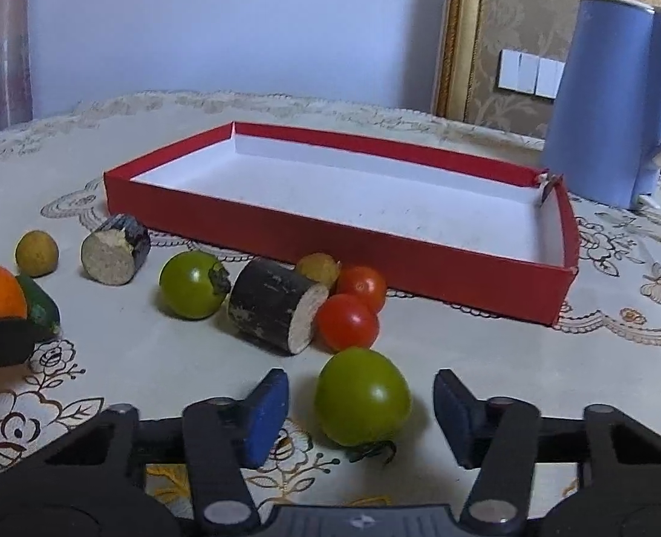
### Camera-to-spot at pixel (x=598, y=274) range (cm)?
Roughly 27.8 centimeters from the viewpoint.

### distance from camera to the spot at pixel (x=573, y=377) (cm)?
About 18.9 centimeters from the camera.

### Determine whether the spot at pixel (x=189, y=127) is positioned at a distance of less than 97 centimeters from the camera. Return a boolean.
True

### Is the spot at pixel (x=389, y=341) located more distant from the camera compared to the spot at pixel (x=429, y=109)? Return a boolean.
False

